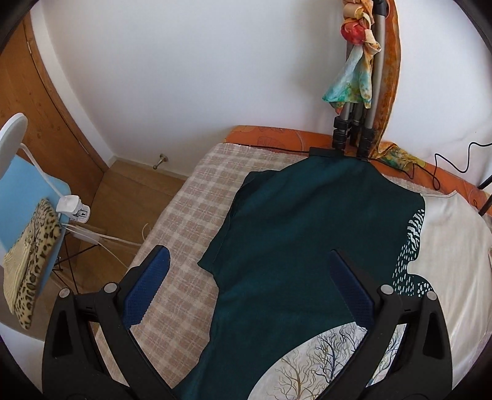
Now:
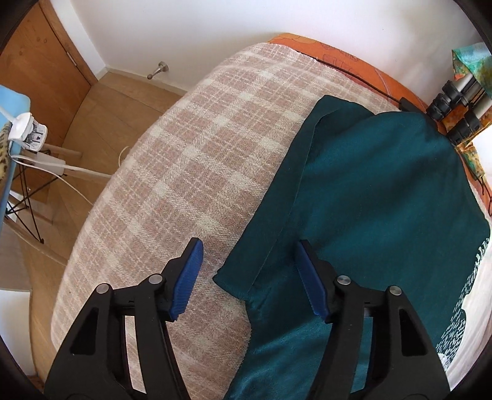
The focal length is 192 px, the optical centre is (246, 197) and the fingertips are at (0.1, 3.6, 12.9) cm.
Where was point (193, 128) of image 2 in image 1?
[187, 205]
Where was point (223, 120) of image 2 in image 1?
[201, 199]
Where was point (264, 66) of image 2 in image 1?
[220, 161]
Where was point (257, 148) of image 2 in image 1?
[217, 210]
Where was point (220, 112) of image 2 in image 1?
[199, 195]
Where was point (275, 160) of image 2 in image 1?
[225, 213]
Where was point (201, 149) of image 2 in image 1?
[192, 216]
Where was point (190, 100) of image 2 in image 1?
[184, 191]
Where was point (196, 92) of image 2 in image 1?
[186, 186]
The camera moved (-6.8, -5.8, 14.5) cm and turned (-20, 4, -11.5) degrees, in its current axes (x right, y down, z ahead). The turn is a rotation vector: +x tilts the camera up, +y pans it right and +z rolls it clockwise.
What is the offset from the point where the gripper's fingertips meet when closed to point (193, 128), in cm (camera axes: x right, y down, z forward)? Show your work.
In image 1: (187, 205)
Lens distortion: small
With the camera's turn undone = (187, 205) rotated by (20, -4, 11.5) degrees = (175, 121)
Shift in x = 175 − 193 = -18 px
Pixels from centre = 175 − 246 = -71 px
Depth = (focal length × move right − pixels from centre × move ahead) ÷ shift = (192 × (-6.8) − (-71) × 14.5) ÷ (-18) = (-1305.6 − (-1029.5)) ÷ (-18) = -276.1 ÷ (-18) = 15.3 cm
Right of the camera ≈ -4.6 cm
Down from the camera ≈ -5.9 cm
From the fingertips = (right, down, depth) − fingertips = (-4.6, -5.9, 15.3) − (0.1, 3.6, 12.9) = (-4.7, -9.5, 2.4) cm
Between the fingers? no
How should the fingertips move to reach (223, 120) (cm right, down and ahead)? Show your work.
In image 1: (201, 199)
Lens distortion: small
With the camera's turn undone = (201, 199) rotated by (20, -4, 11.5) degrees = (191, 118)
Shift in x = 191 − 223 = -32 px
Pixels from centre = 191 − 246 = -55 px
Depth = (focal length × move right − pixels from centre × move ahead) ÷ shift = (192 × (-6.8) − (-55) × 14.5) ÷ (-32) = (-1305.6 − (-797.5)) ÷ (-32) = -508.1 ÷ (-32) = 15.9 cm
Right of the camera ≈ -2.0 cm
Down from the camera ≈ -6.8 cm
From the fingertips = (right, down, depth) − fingertips = (-2.0, -6.8, 15.9) − (0.1, 3.6, 12.9) = (-2.1, -10.4, 3.0) cm
Between the fingers? no
